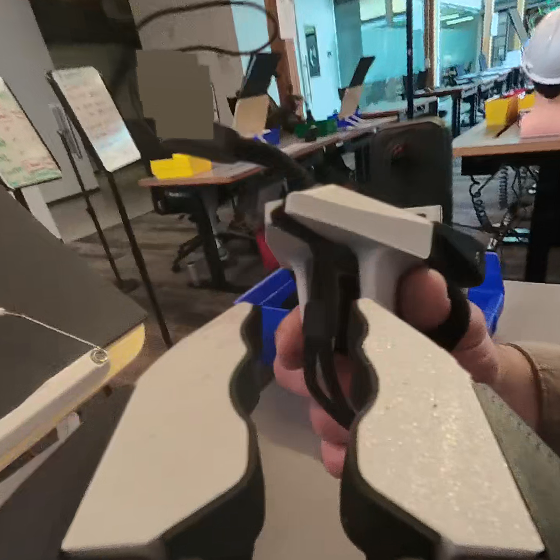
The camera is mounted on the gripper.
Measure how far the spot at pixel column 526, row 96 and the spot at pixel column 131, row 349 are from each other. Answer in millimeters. About 2195 millimeters.
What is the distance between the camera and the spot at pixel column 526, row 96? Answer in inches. It's about 77.7 inches away.
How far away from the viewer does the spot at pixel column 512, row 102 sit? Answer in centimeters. Approximately 201.2 centimeters.
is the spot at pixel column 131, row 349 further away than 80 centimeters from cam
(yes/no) no
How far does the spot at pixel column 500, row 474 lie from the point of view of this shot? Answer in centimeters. Around 6.6 centimeters.
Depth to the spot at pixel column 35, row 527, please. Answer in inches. The spot at pixel column 35, row 527 sits about 2.4 inches away.
